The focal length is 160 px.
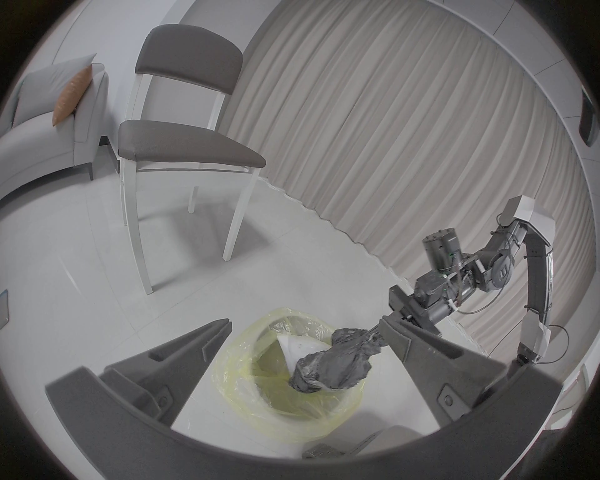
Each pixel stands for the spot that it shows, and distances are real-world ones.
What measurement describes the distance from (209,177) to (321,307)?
0.67m

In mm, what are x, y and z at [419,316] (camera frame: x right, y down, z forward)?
(167, 106, 181)

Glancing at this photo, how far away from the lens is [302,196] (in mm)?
1573

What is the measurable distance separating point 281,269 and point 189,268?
0.41 m

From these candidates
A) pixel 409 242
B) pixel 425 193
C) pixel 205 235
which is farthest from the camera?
pixel 409 242

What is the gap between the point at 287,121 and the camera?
4.446 feet

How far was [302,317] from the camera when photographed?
1.142 feet

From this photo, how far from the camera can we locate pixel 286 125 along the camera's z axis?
1.37 m

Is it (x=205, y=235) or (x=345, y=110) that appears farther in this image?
(x=345, y=110)

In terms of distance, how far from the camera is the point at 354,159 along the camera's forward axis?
1238 mm

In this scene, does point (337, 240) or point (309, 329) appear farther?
point (337, 240)

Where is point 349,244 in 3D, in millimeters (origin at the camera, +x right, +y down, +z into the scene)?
(440, 33, 1398)

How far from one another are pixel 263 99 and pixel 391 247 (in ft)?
6.38

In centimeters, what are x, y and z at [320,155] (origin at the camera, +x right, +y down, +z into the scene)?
(18.9, -77.8, 137.0)

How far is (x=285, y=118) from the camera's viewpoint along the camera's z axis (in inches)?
52.83

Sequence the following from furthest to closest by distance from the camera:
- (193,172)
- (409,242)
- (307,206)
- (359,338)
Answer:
(307,206)
(409,242)
(193,172)
(359,338)

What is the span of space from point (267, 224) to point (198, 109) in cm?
173.6

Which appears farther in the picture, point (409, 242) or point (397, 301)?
point (409, 242)

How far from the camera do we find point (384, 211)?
126.4 centimetres

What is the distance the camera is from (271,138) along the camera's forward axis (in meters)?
1.44

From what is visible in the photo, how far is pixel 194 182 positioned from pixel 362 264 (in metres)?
1.21

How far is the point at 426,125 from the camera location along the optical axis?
91.7 cm

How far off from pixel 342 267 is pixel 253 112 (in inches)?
69.55
